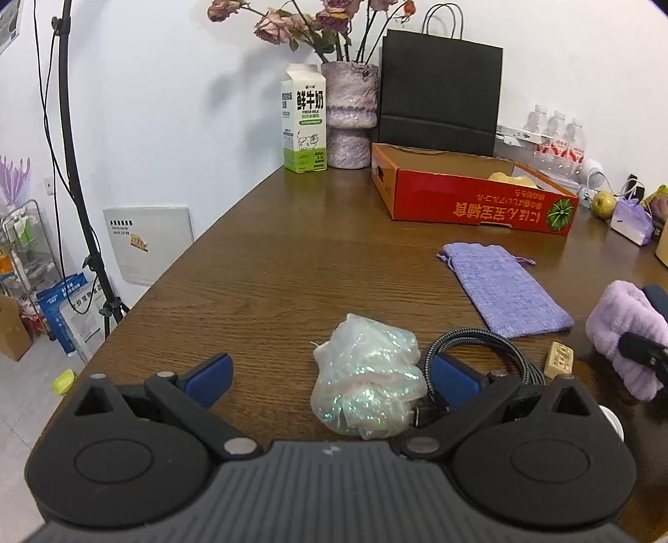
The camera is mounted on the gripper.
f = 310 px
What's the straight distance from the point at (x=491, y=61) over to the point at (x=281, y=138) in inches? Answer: 21.3 inches
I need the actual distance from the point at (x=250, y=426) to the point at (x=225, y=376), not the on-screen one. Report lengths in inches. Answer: 2.0 inches
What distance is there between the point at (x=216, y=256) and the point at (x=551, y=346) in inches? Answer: 13.1 inches
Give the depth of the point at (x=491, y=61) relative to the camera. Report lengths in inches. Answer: 18.2 inches
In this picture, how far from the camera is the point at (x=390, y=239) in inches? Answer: 14.2 inches
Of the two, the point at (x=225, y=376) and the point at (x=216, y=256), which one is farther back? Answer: The point at (x=216, y=256)
